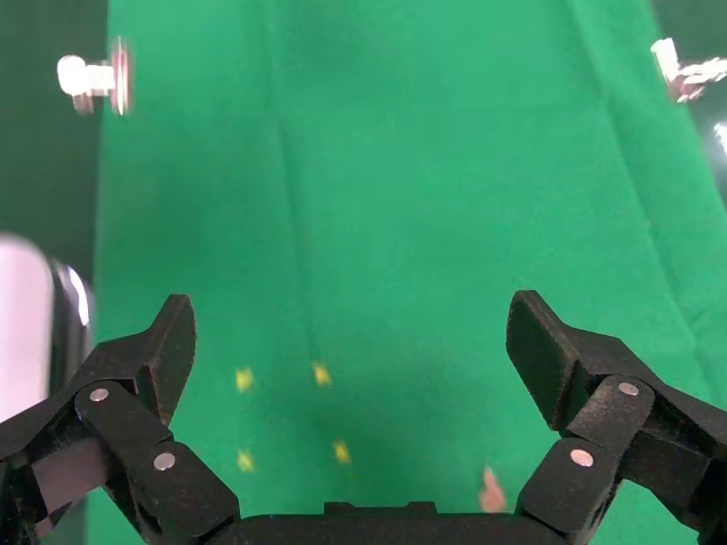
What is the depth value of the spot at x=247, y=462? A rough figure will do.
Estimated at 15 inches.
the camera and the spot at x=543, y=441 more than 7 inches apart? Write 1 for yes and 0 for no.
1
Need depth of the spot at x=242, y=243 from the camera. A rough figure will do.
It's about 17 inches away.
Estimate how far from the lens the spot at x=543, y=168 is. A rough figure will do.
I'd say 19 inches.
